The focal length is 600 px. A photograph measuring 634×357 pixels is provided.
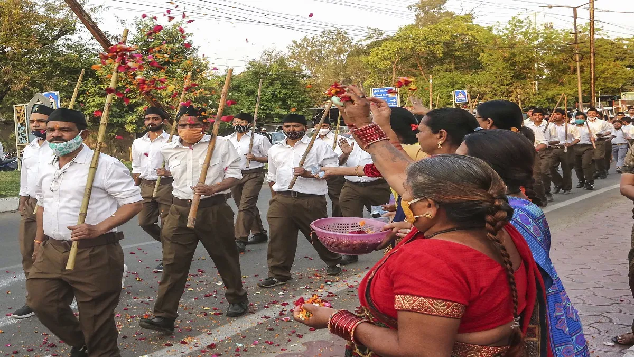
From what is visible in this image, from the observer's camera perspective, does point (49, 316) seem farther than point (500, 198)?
Yes

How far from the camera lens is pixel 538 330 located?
7.57 ft

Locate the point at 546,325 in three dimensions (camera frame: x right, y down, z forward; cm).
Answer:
(90, 57, 235)

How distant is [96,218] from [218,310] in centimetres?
186

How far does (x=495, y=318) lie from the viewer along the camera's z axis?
199 cm

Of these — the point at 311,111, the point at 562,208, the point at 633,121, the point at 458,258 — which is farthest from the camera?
the point at 311,111

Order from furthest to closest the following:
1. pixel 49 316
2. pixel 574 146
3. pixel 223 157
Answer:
1. pixel 574 146
2. pixel 223 157
3. pixel 49 316

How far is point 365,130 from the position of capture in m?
2.98

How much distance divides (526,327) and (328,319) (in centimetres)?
72

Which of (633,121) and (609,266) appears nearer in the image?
(609,266)

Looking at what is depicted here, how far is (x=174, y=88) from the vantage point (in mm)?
5527

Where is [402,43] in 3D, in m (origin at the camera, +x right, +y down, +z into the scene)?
(5.80, -9.19, 40.69)

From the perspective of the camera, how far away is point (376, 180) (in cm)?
820

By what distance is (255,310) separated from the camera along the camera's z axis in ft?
18.8

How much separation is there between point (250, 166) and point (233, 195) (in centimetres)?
55

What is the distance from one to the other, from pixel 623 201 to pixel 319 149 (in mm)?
7618

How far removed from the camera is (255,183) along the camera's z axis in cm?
952

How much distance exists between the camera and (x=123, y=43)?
14.6ft

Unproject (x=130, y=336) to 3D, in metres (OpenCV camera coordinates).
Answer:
(-1.55, 1.31, 4.97)

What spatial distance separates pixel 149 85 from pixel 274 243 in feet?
8.28

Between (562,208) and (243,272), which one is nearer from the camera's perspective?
(243,272)

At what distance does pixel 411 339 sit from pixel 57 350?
3700 mm

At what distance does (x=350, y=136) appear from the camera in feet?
44.1
